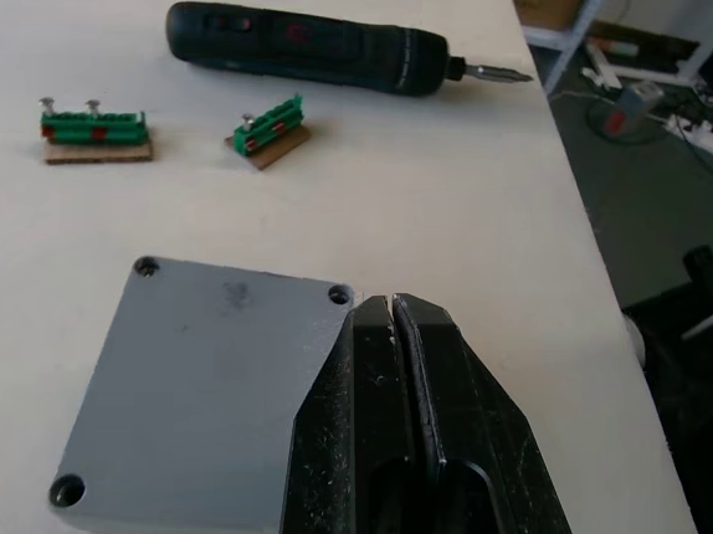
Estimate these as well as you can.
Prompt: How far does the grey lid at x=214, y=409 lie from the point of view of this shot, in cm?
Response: About 13.4 centimeters

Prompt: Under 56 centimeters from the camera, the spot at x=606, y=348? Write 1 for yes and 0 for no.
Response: 1

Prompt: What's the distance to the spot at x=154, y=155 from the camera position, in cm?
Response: About 25.1 centimeters

